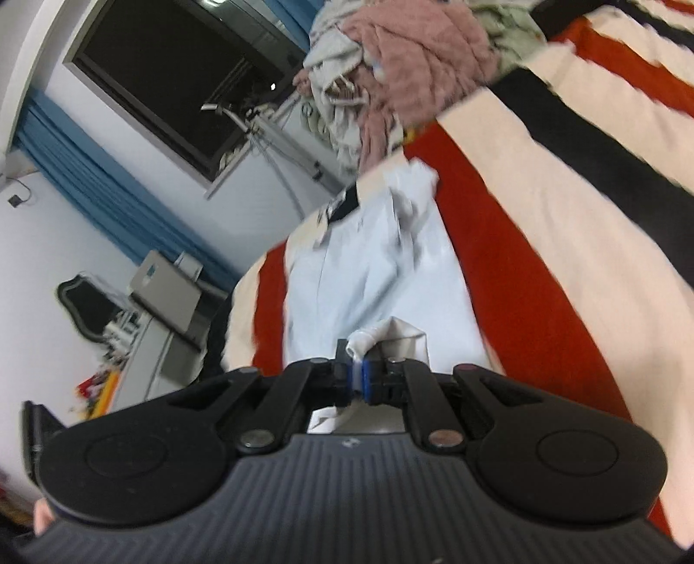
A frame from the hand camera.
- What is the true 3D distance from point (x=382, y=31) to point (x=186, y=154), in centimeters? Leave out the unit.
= 141.9
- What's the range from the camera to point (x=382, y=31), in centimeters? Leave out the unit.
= 85.5
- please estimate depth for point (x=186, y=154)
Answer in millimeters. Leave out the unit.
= 1710
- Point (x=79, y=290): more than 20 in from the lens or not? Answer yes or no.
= yes
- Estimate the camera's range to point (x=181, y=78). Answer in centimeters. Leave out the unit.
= 144.0
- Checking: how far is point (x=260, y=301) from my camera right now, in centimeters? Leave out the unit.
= 63.5
